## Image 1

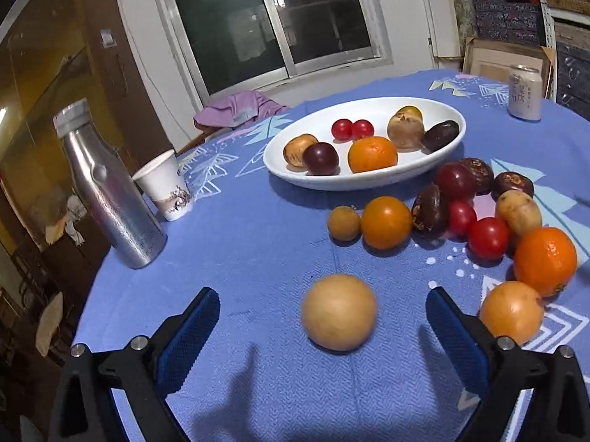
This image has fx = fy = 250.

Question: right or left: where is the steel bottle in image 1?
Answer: Left.

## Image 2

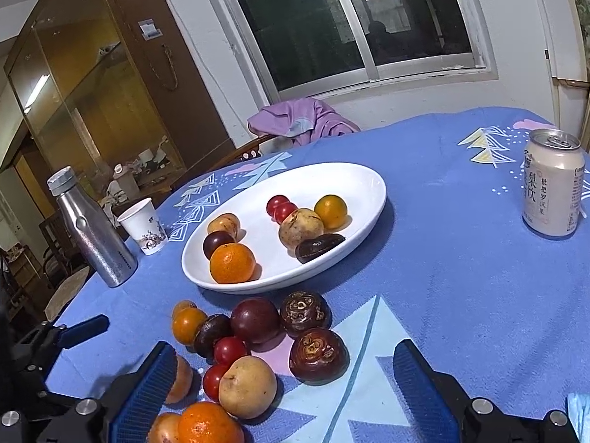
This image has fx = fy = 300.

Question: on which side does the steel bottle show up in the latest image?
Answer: Left.

